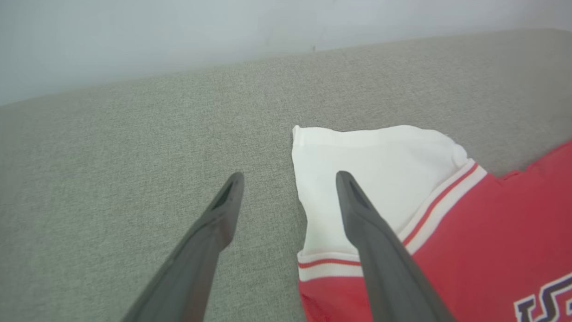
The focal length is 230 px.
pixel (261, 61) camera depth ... 263 mm
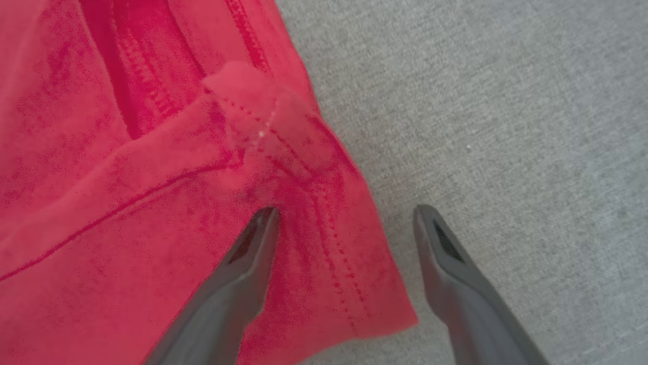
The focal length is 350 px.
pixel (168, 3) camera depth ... 130 mm
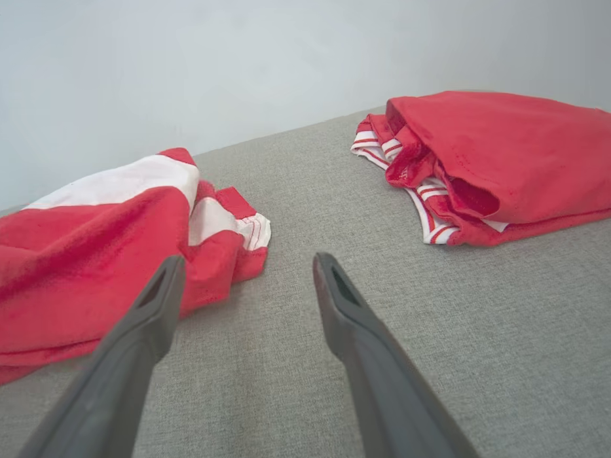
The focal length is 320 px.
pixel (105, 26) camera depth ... 461 mm
